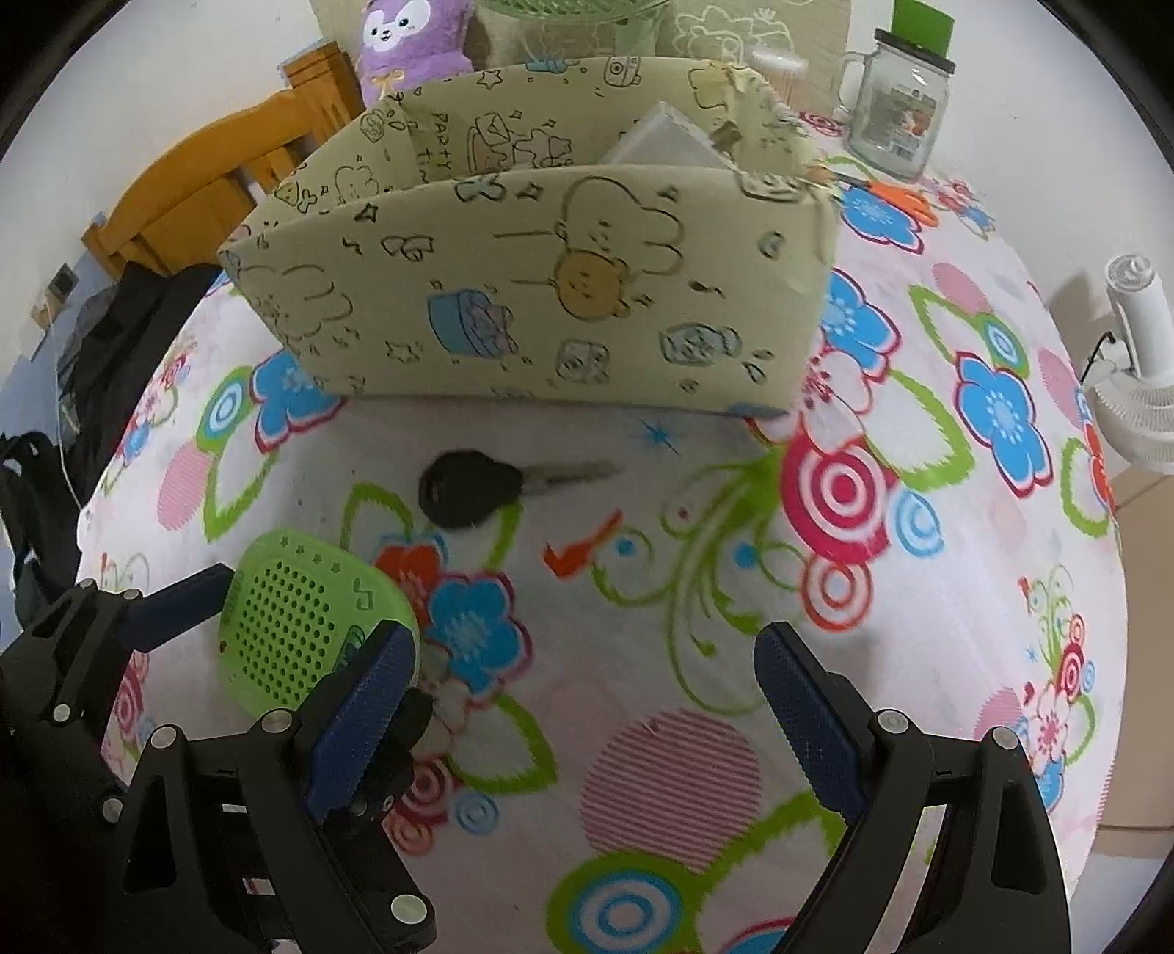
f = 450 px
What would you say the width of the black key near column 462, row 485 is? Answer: 3.5 centimeters
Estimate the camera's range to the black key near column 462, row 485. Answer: 16.4 centimeters
